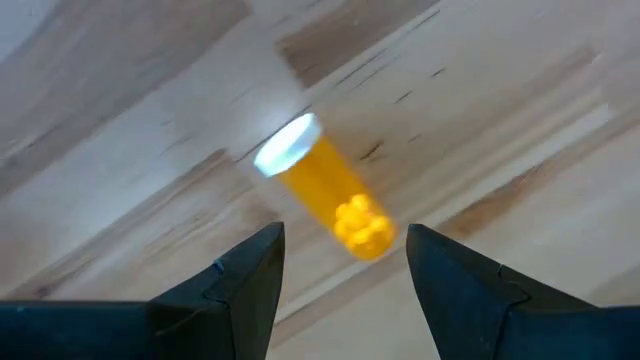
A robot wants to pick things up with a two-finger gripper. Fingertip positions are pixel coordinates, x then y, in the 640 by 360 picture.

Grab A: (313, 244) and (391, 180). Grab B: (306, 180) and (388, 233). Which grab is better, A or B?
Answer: A

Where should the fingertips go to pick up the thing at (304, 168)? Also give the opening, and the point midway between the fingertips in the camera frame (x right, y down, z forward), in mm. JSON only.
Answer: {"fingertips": [[278, 108], [377, 261]], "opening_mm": 87, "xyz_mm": [5, 5, 143]}

